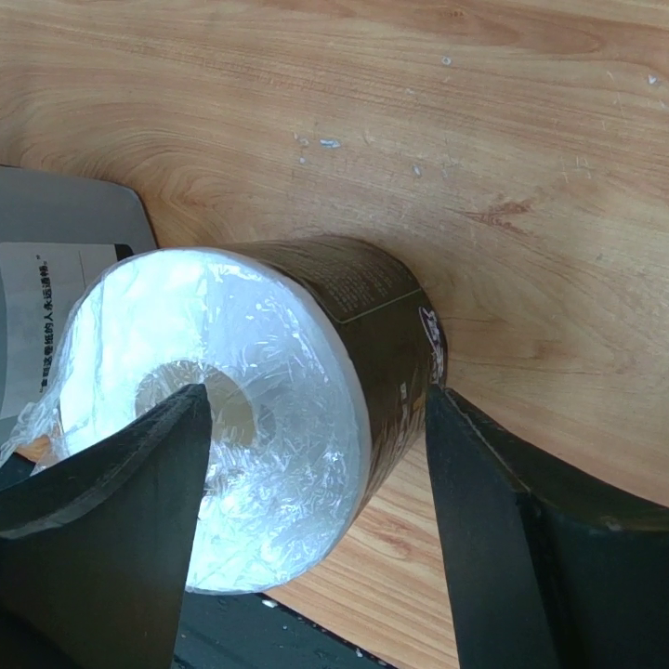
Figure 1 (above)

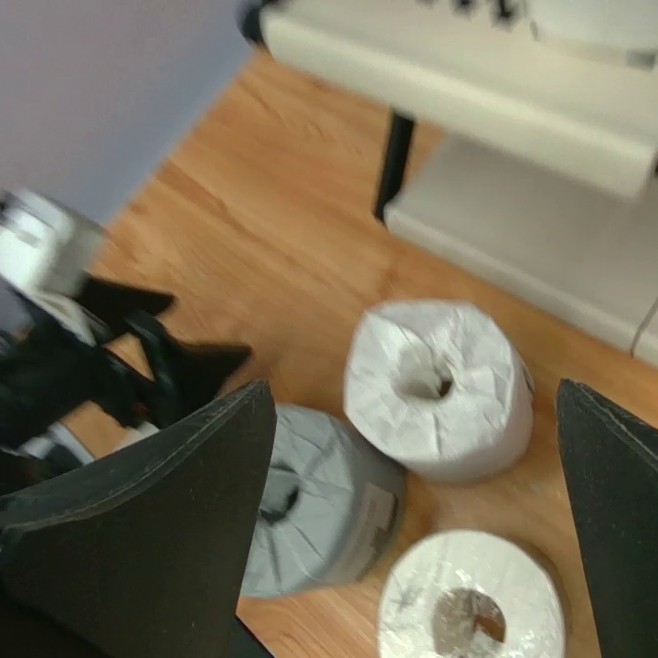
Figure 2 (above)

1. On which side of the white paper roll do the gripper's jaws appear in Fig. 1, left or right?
Right.
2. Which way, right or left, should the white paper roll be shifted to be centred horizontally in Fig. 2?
Left.
